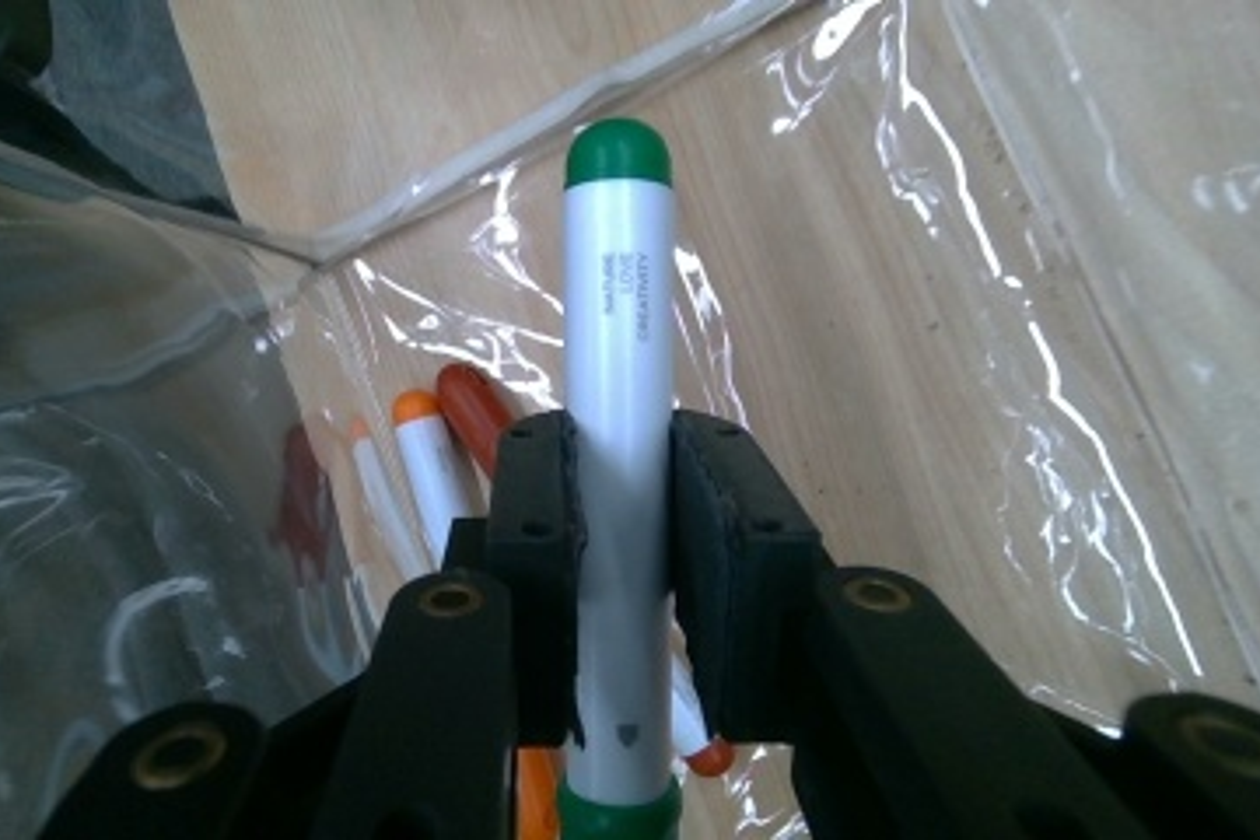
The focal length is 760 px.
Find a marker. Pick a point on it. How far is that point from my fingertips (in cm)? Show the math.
Where the fingertips would meet: pixel (615, 464), depth ≈ 11.2 cm
Marker: pixel (428, 460), depth ≈ 21.9 cm
Ahead = object depth − fingertip depth = 21.9 − 11.2 = 10.7 cm
Right of the fingertips ≈ -4.5 cm
Down from the fingertips ≈ 0.5 cm
Straight-line distance = √(ahead² + right² + down²) = √(10.7² + (-4.5)² + 0.5²) = 11.6 cm
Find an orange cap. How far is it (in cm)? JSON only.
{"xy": [414, 407], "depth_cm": 22.1}
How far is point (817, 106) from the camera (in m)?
0.209
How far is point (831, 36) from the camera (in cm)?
20.8
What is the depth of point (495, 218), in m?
0.230
